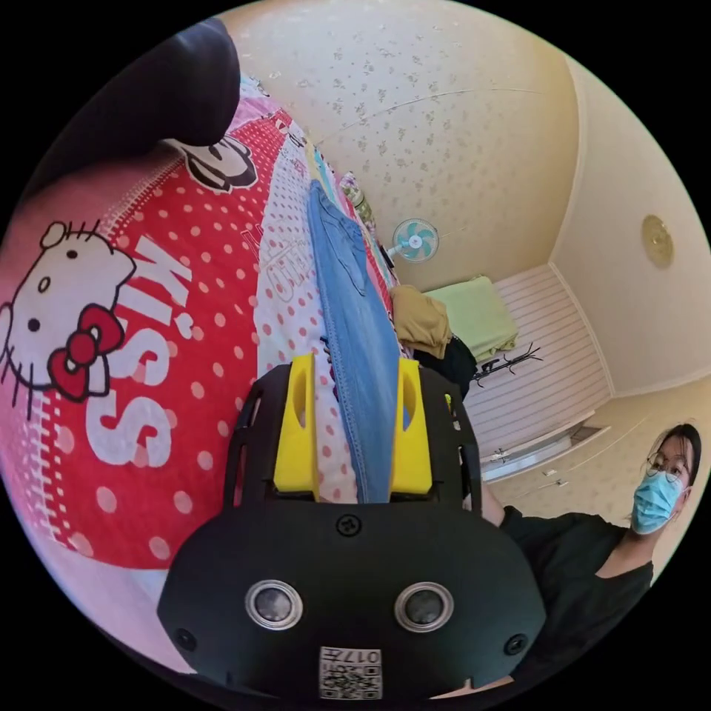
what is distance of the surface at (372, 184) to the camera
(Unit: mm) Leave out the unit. 1295
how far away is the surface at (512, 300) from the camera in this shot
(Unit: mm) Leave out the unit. 2516
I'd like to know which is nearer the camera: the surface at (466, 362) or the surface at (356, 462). surface at (356, 462)
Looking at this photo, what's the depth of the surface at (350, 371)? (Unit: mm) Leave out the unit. 252
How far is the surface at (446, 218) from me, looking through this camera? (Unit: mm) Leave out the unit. 1670
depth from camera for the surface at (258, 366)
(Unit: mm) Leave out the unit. 144
